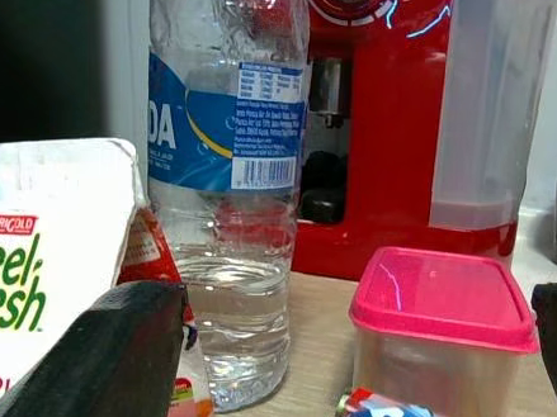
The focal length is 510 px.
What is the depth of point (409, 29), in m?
0.358
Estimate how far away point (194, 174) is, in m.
0.184
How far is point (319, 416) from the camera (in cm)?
22.1
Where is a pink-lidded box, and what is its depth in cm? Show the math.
Location: (443, 321)
Edge pixels: (356, 294), (516, 360)
Apparent size = sqrt((516 - 356)**2 + (360 - 294)**2) = 173 px
Actual size ~ 5.9 cm
Distance = focal length * actual size / apparent size = 510 * 5.9 / 173 = 17.4 cm
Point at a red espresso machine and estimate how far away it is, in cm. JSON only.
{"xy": [383, 4], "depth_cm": 35.7}
